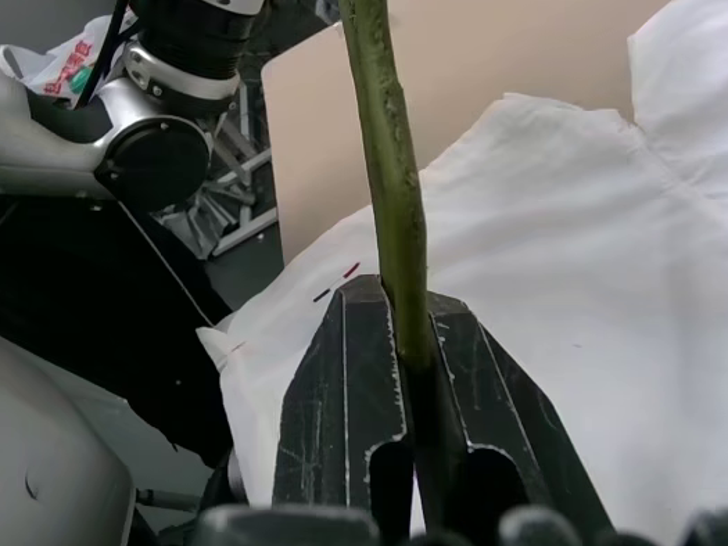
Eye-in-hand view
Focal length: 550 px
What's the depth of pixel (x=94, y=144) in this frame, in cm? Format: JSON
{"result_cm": 30.4}

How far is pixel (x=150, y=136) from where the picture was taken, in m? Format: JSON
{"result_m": 0.308}

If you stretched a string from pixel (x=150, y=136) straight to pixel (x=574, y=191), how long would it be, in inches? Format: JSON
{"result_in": 9.2}

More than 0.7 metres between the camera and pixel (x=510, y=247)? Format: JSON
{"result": false}

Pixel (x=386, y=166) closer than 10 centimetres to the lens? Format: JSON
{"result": true}

